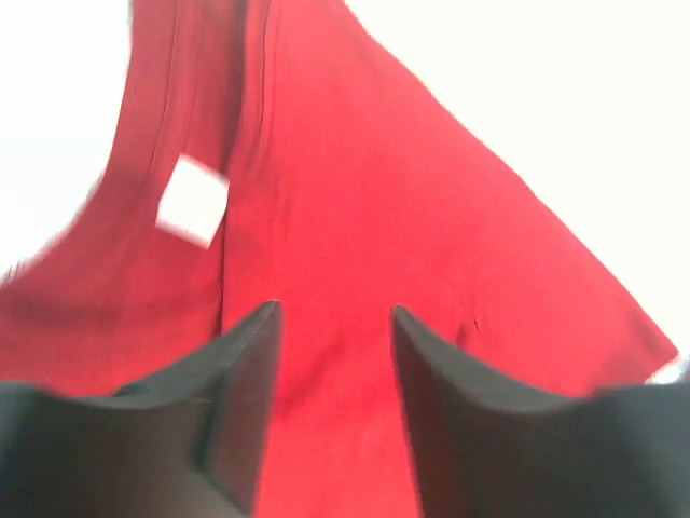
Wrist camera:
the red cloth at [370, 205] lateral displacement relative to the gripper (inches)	0.8 to the right
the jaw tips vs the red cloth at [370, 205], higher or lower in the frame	lower
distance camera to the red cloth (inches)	9.7
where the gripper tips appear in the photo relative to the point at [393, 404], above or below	above
